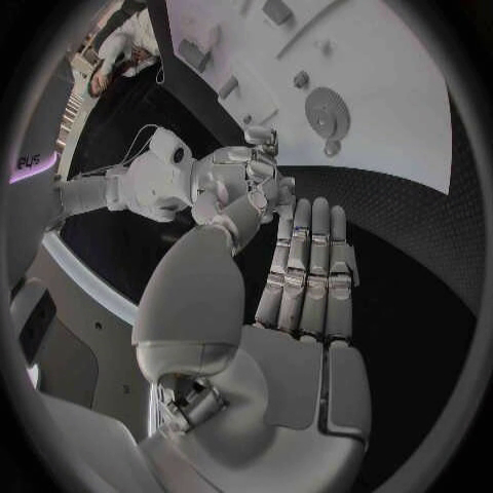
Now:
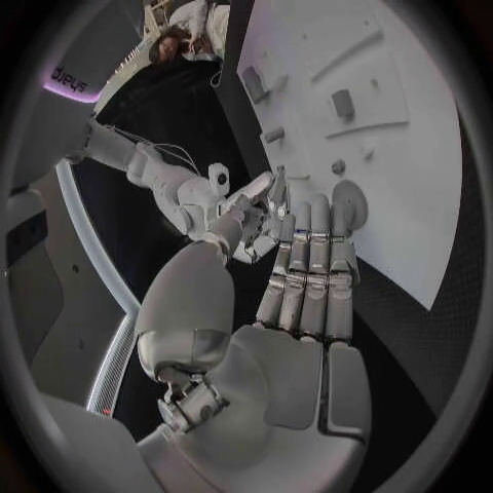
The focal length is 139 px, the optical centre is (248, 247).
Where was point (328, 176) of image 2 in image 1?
[294, 95]
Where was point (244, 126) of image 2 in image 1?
[201, 101]
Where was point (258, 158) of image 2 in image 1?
[224, 124]
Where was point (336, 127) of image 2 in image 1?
[282, 40]
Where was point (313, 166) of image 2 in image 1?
[277, 96]
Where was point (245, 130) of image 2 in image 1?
[204, 104]
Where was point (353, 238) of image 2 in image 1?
[343, 149]
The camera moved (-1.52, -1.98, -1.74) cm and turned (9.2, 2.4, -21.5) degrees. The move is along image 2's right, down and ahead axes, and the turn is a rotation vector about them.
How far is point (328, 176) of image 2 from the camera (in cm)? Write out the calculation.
Match in image 1: (294, 95)
Lens distortion: too large to triangulate
Depth ≈ 19.0 cm
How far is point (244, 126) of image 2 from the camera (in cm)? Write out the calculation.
Match in image 1: (201, 101)
Lens distortion: too large to triangulate
Depth ≈ 42.9 cm
